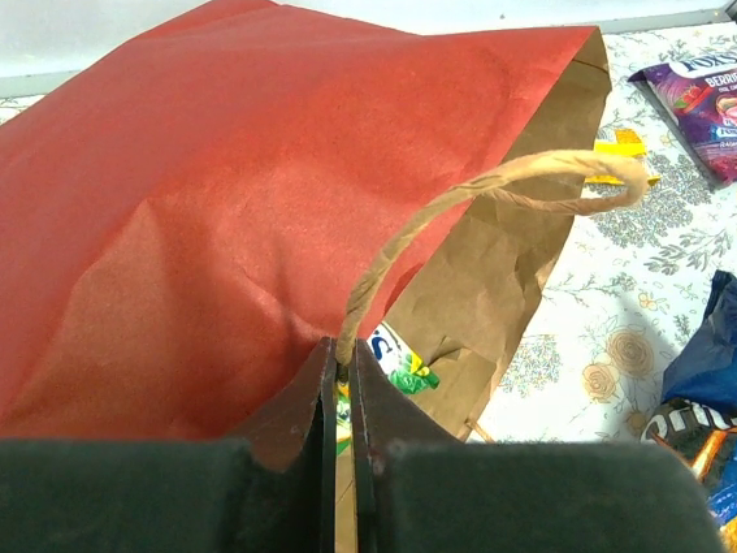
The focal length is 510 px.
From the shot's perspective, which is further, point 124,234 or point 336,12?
point 336,12

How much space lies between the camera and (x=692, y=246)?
17.90 inches

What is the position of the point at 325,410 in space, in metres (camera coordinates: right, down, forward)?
(-0.008, 0.025, 0.094)

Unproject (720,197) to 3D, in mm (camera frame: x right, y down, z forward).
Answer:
(338, -76, 489)

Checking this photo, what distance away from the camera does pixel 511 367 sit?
0.37m

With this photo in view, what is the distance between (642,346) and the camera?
398 mm

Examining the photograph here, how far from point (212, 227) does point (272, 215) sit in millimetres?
18

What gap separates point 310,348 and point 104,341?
5.7cm

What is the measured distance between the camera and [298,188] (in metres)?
0.15

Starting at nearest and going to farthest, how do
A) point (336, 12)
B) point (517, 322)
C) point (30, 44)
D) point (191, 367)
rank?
point (191, 367), point (517, 322), point (30, 44), point (336, 12)

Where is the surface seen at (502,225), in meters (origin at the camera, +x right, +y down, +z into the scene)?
(0.084, -0.032, 0.319)

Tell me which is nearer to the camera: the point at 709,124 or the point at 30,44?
the point at 30,44

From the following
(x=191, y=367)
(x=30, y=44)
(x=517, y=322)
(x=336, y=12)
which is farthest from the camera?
(x=336, y=12)

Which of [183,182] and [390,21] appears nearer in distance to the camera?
[183,182]

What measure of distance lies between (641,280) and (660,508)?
448 mm

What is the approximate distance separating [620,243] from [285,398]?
1.374ft

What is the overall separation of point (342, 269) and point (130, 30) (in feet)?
1.29

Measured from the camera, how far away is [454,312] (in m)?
0.34

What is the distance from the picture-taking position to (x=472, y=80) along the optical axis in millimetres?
167

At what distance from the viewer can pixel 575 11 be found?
57.9 cm

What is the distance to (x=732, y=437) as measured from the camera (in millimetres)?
299

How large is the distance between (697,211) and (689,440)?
10.10 inches

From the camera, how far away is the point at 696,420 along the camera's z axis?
31.4cm
